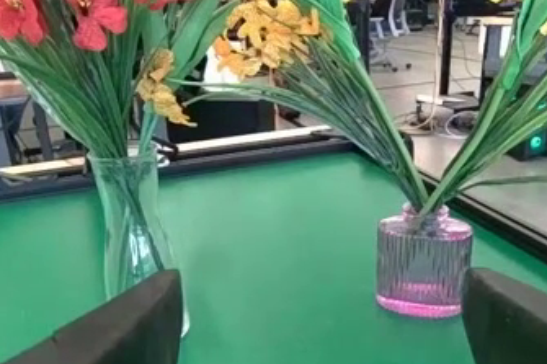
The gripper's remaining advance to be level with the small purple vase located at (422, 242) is twenty-five centimetres.
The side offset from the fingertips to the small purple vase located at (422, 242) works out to ten centimetres to the right.
